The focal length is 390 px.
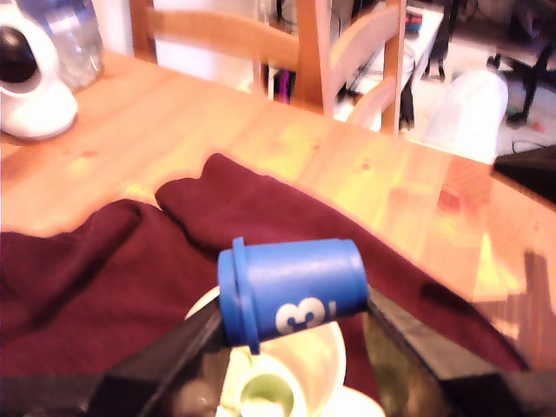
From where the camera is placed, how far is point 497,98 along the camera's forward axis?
1.561 m

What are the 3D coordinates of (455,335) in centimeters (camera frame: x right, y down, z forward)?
(12.4, 8.8, 28.0)

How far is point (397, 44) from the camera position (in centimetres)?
72.5

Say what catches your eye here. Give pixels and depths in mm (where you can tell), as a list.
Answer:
- blue capsule (292, 292): 112 mm
- pale capsule (261, 396)

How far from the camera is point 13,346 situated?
0.869ft

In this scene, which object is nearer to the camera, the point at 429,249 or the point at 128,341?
the point at 128,341

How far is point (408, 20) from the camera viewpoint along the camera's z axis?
5.214 feet

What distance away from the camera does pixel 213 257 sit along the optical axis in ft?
1.034

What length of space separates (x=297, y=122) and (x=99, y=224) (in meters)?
0.262

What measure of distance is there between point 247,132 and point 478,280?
0.937ft

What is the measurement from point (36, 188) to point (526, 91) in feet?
7.341

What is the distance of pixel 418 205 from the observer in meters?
0.389

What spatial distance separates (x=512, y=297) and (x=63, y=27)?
0.533m

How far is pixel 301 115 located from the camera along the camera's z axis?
0.491 m

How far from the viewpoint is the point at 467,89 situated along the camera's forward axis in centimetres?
157.8

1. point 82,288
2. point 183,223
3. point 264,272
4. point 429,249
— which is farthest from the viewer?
point 429,249

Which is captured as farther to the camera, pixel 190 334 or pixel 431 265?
pixel 431 265

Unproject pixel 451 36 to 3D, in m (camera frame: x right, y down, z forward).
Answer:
(1.051, -1.080, 2.430)
